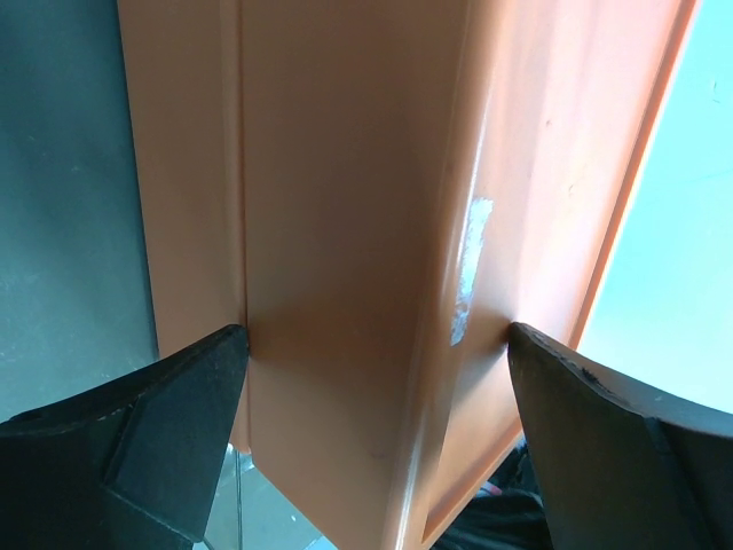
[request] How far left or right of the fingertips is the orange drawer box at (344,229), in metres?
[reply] 0.008m left
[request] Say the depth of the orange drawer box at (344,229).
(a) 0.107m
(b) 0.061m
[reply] a
